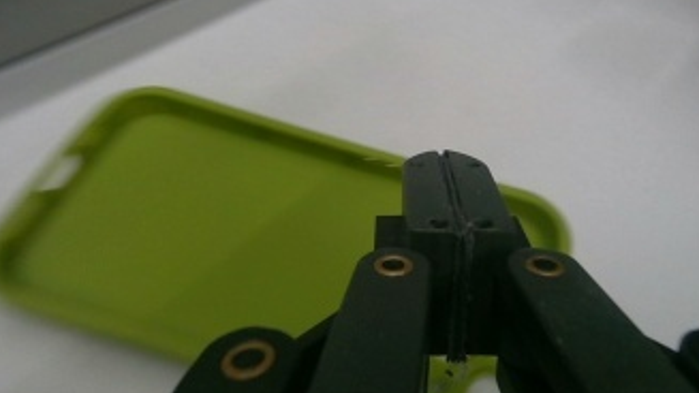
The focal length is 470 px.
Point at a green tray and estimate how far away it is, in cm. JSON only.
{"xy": [184, 233], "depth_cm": 14.1}
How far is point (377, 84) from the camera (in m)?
0.188
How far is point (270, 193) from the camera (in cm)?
15.3
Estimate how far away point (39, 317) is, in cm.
12.4
